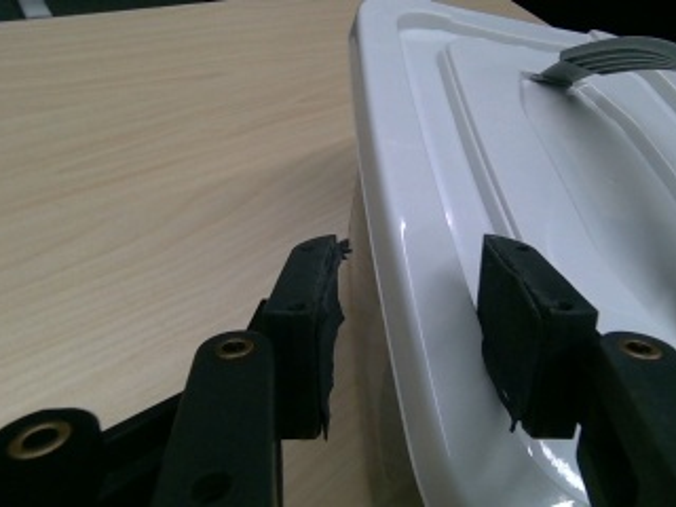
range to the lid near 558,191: 179 mm.
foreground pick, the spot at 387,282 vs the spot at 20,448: The spot at 20,448.
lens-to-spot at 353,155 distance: 344 mm.
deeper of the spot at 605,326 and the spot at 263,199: The spot at 263,199.
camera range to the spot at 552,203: 173 mm.
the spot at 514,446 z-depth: 85 mm.
